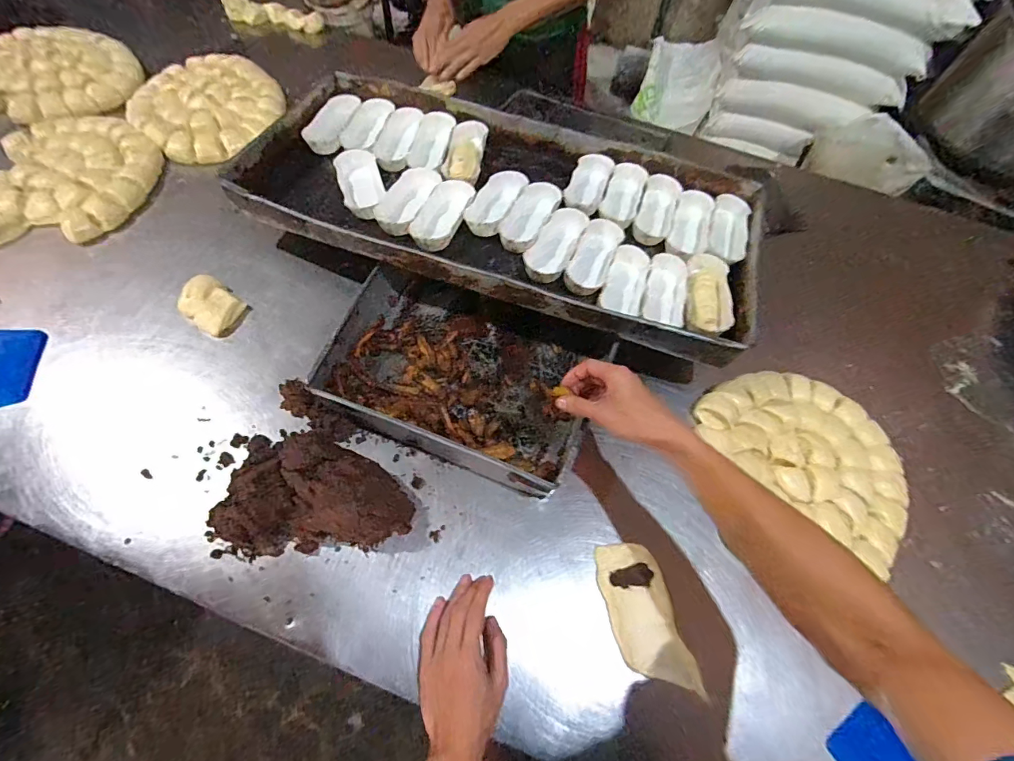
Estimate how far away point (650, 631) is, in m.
0.521
